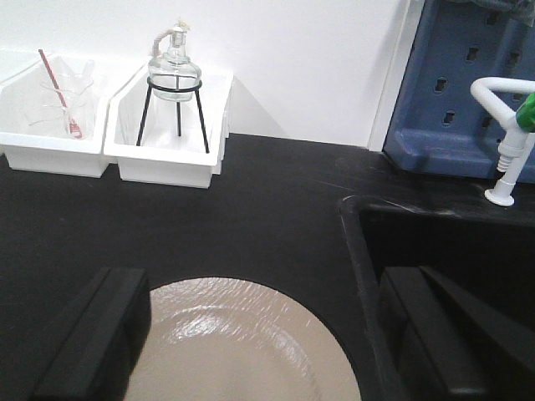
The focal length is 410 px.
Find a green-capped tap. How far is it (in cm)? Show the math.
Location: (527, 110)
Opposite edges: (525, 100), (525, 130)
Size in the image = 130 − 100 = 30 px
Actual size ≈ 3.1 cm
Depth = focal length × actual size ÷ size in the image = 410 × 3.1 ÷ 30 = 42.4 cm
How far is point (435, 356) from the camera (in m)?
0.08
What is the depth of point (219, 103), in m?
0.61
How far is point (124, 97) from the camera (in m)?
0.59
